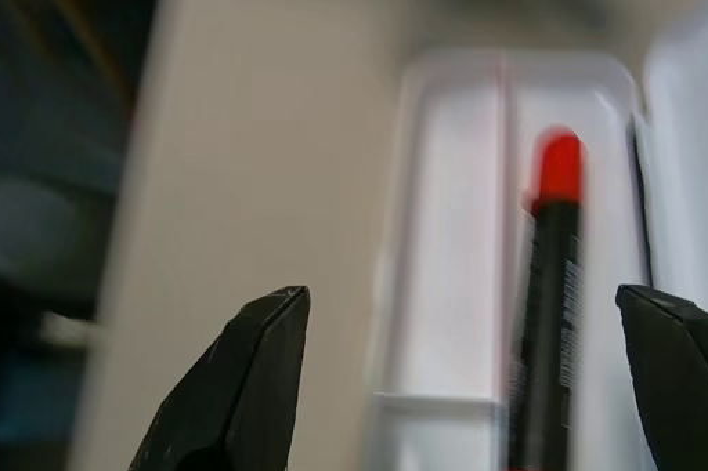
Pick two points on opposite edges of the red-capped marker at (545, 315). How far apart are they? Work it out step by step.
True size ≈ 1.5 cm
Edge pixels: (525, 314), (576, 317)
Apparent size = √((576 − 525)² + (317 − 314)²) = 51 px
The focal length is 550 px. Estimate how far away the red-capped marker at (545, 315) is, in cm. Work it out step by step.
Distance = focal length × true size ÷ apparent size = 550 × 1.5 ÷ 51 = 16.2 cm
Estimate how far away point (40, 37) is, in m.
1.371
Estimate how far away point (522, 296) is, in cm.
17.5
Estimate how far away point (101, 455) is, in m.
0.167
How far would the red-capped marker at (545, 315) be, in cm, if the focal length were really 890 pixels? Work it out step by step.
Distance = focal length × true size ÷ apparent size = 890 × 1.5 ÷ 51 = 26.2 cm
